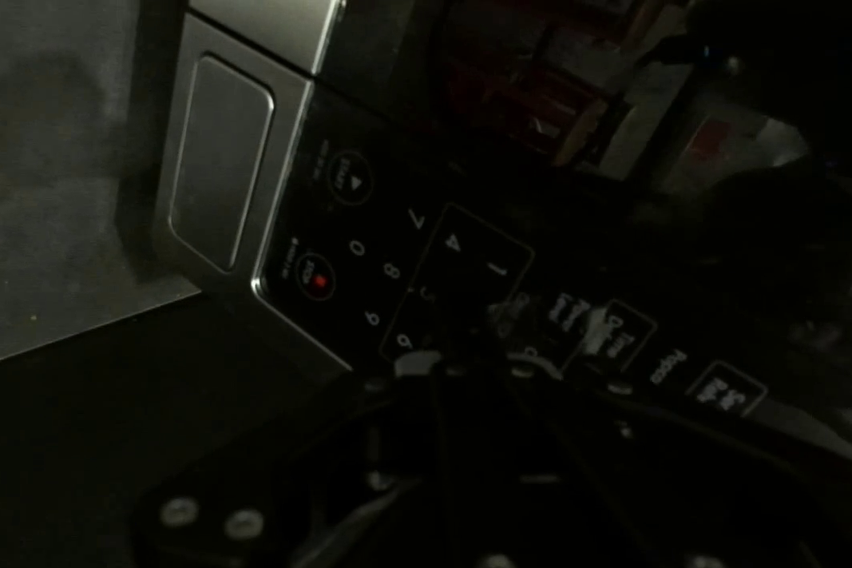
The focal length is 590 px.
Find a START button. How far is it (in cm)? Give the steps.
Position in the image: (350, 178)
Endpoints: (346, 151), (355, 205)
Size in the image = √((355 - 346)² + (205 - 151)²) = 55 px
Real size ≈ 1.7 cm
Distance from the camera = focal length · real size / size in the image = 590 · 1.7 / 55 = 18.2 cm
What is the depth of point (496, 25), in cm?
14.9
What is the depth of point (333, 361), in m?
0.206
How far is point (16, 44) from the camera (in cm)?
18.8
